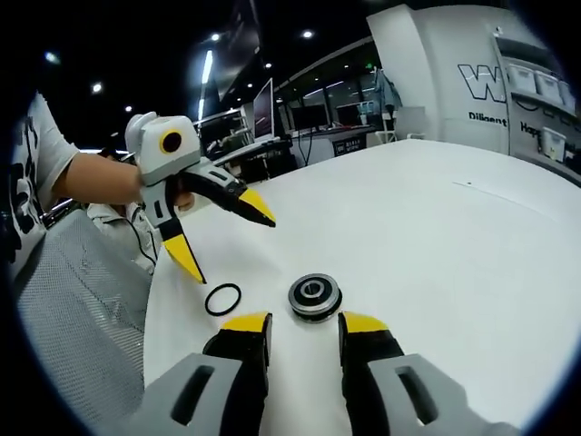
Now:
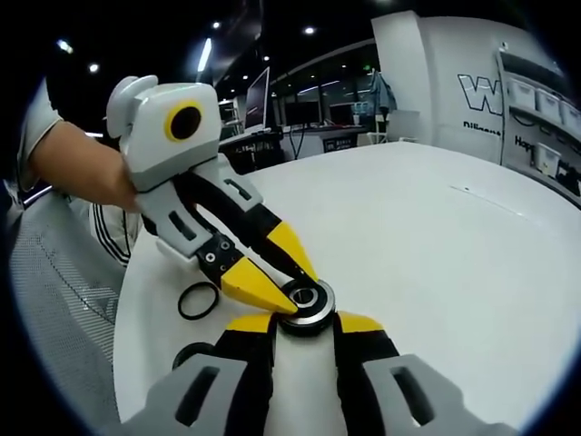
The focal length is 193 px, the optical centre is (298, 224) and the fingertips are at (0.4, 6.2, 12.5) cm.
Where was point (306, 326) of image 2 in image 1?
[314, 313]
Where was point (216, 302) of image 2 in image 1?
[239, 299]
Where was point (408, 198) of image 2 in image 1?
[410, 198]
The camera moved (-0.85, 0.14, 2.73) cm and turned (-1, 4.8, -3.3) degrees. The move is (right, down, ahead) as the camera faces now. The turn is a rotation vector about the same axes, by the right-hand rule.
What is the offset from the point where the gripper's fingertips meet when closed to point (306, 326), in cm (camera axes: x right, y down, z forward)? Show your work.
Match in image 1: (314, 313)
Lens distortion: too large to triangulate
Estimated depth ≈ 10.7 cm
Right of the camera ≈ 0.5 cm
Down from the camera ≈ 6.3 cm
From the fingertips = (right, down, depth) − fingertips = (0.5, 6.3, 10.7) − (0.4, 6.2, 12.5) = (0.1, 0.1, -1.8) cm
Between the fingers? yes
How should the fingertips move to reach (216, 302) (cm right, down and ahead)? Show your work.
Match in image 1: (239, 299)
Lens distortion: too large to triangulate
Estimated depth ≈ 14.6 cm
Right of the camera ≈ -7.1 cm
Down from the camera ≈ 6.7 cm
From the fingertips = (right, down, depth) − fingertips = (-7.1, 6.7, 14.6) − (0.4, 6.2, 12.5) = (-7.5, 0.5, 2.1) cm
Between the fingers? no
